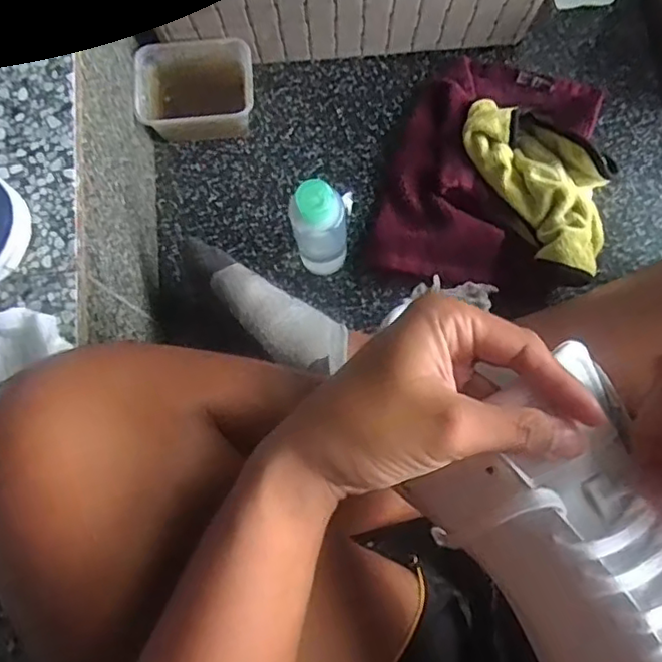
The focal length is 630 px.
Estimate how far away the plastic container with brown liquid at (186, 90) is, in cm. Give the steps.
Endpoints: (134, 90), (253, 90)
Actual span ≈ 11.4 cm
Span in the image = 253 - 134 = 119 px
Distance = focal length × actual span / span in the image = 630 × 11.4 / 119 = 60.4 cm
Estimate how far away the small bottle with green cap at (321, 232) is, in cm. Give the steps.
Endpoints: (318, 178), (318, 275)
Actual span ≈ 8.2 cm
Span in the image = 275 - 178 = 97 px
Distance = focal length × actual span / span in the image = 630 × 8.2 / 97 = 53.3 cm
